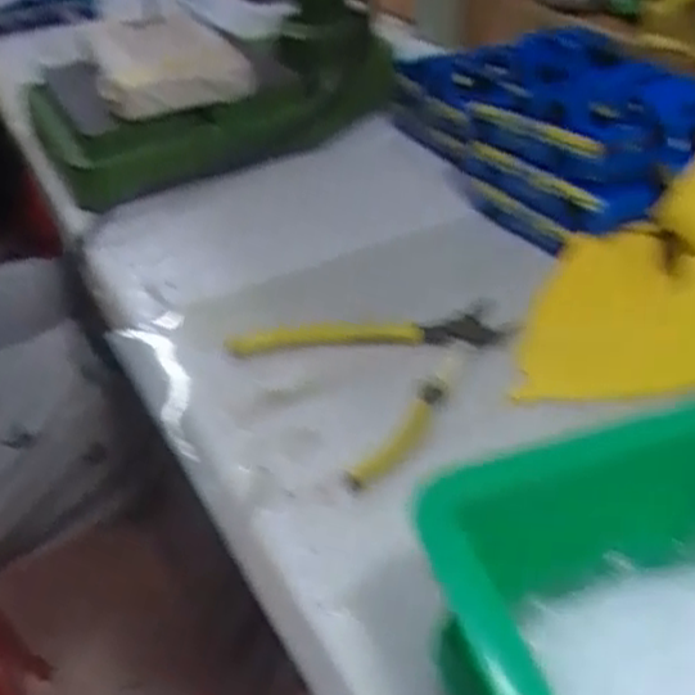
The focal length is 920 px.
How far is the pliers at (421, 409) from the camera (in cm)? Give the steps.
Opposite edges: (343, 476), (511, 327)
Physical span across the view ~ 11.9 cm
Span in pixels = sqrt((511 - 343)**2 + (476 - 327)**2) = 225 px
Depth = focal length * physical span / span in pixels = 920 * 11.9 / 225 = 48.7 cm
